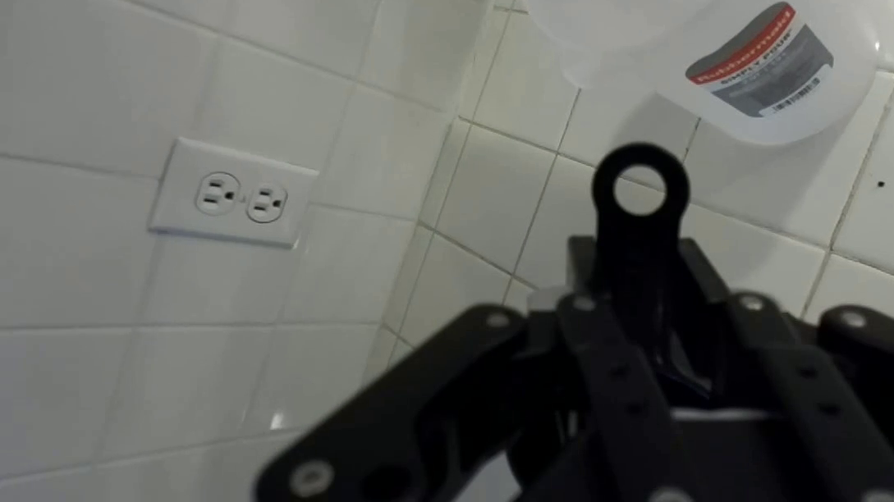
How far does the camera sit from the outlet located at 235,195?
18.3 in
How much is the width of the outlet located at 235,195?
2.7 in
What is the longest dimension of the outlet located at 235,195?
4.4 in
